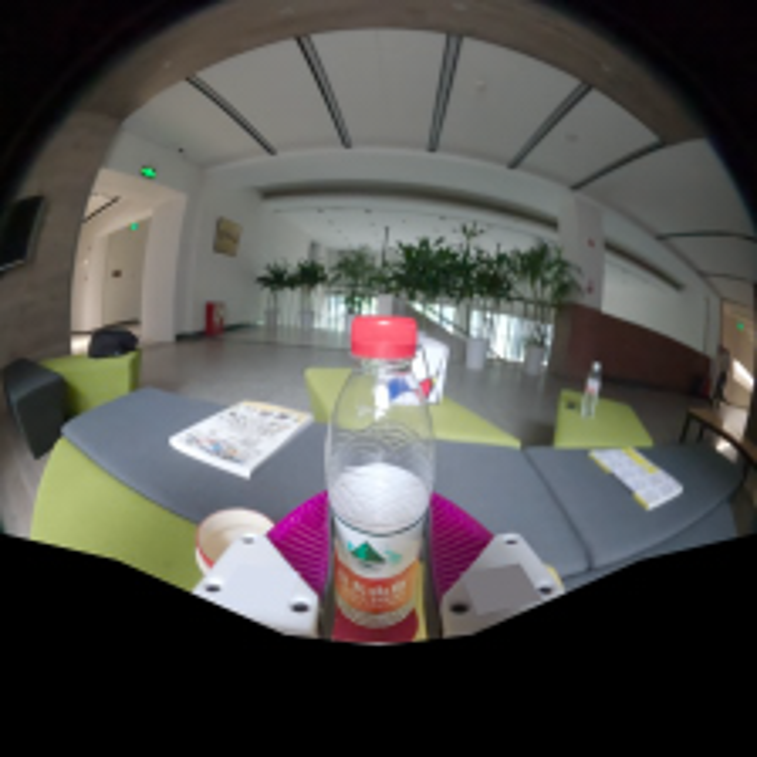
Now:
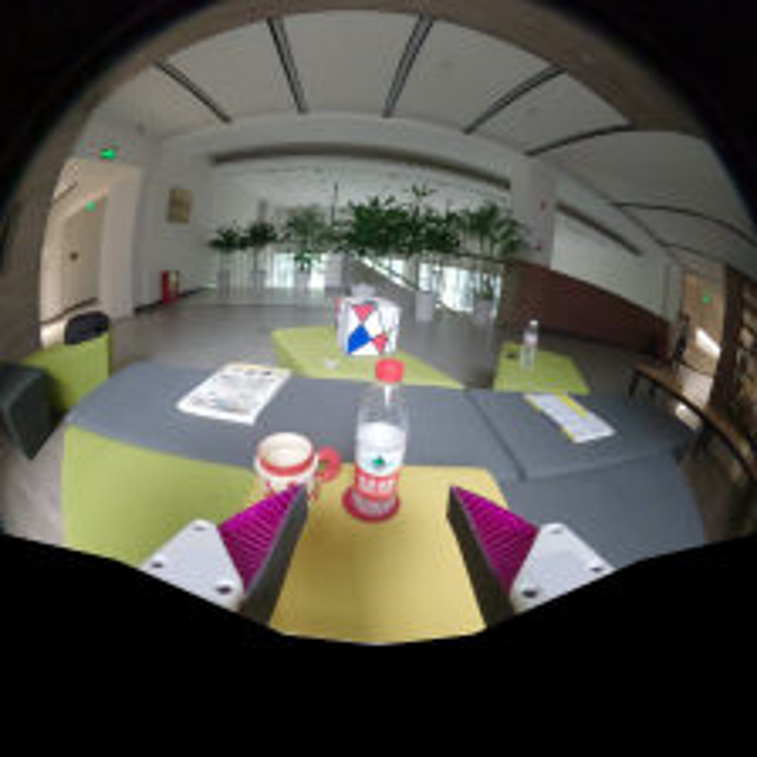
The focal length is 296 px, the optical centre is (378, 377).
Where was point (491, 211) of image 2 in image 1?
[541, 251]
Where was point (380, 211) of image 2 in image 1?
[430, 251]
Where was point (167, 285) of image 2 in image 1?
[212, 316]
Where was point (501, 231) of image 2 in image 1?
[552, 272]
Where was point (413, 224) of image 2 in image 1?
[464, 266]
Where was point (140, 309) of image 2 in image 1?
[181, 336]
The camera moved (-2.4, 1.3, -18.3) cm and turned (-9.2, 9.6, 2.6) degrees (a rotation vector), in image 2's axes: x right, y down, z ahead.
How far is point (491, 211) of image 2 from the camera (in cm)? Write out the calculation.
Same point in image 1: (541, 251)
Lens distortion: too large to triangulate
Estimated depth ~ 354.5 cm
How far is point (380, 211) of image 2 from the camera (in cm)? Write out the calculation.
Same point in image 1: (430, 251)
Lens distortion: too large to triangulate
Estimated depth ~ 343.2 cm
